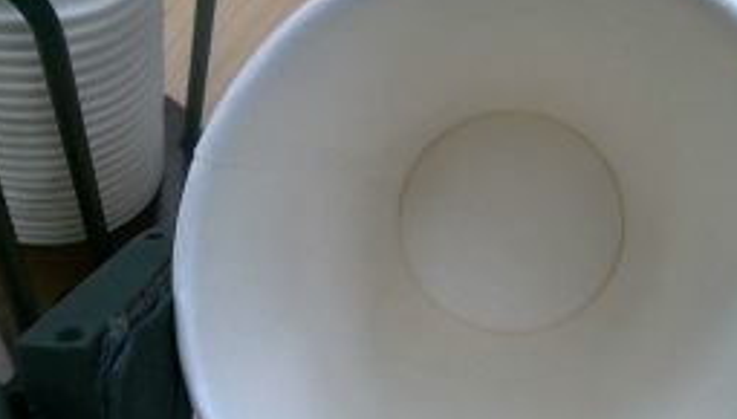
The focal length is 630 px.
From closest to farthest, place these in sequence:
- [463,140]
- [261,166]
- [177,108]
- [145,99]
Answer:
[261,166]
[463,140]
[145,99]
[177,108]

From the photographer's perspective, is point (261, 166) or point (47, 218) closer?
point (261, 166)

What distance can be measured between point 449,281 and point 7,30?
121 mm

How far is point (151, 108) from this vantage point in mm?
214

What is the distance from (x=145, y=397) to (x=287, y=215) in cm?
3.0

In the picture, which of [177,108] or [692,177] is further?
[177,108]

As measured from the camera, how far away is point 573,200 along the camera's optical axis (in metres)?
0.114

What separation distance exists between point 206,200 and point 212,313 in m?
0.014

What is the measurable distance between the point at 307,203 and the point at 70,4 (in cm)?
10.6

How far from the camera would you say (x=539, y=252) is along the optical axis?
11.9 centimetres

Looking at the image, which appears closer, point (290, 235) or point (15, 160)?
point (290, 235)

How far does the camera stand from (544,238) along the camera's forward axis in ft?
0.387

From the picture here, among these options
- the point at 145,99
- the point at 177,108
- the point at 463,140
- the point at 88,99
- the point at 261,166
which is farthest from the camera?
the point at 177,108

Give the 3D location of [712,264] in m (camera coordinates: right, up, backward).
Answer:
(0.047, -0.007, -0.081)

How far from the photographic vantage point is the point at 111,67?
182mm

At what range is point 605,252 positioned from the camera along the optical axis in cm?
11.4

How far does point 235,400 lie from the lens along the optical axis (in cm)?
7.6

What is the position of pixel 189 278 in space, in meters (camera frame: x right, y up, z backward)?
(-0.021, -0.008, -0.075)

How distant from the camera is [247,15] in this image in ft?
1.139

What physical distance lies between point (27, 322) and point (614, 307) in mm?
162

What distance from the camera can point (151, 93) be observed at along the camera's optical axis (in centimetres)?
21.0

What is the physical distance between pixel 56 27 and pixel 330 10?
0.102 meters

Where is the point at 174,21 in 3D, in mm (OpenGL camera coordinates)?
(-99, 96, -334)
